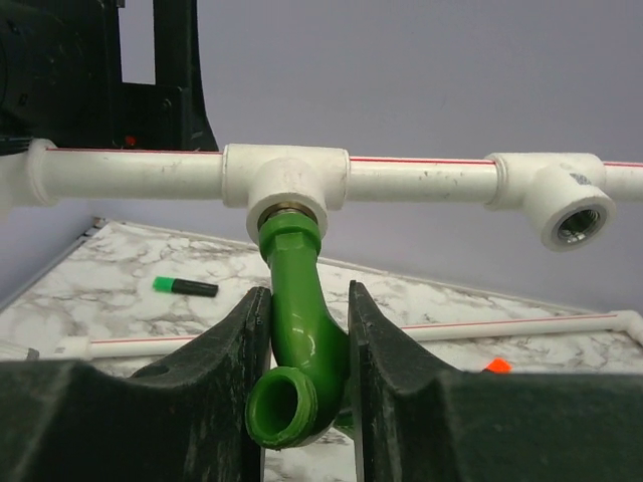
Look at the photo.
the depth at the surface at (278, 258)? [cm]
The depth of the surface at (278, 258) is 15.3 centimeters.
the depth at the surface at (147, 324)? [cm]
The depth of the surface at (147, 324) is 59.7 centimeters.
the depth at the surface at (52, 68)? [cm]
The depth of the surface at (52, 68) is 17.5 centimeters.
the depth at the surface at (72, 235)? [cm]
The depth of the surface at (72, 235) is 78.3 centimeters.
the depth at the surface at (559, 196)? [cm]
The depth of the surface at (559, 196) is 20.5 centimeters.
the depth at the surface at (443, 182)? [cm]
The depth of the surface at (443, 182) is 21.1 centimeters.
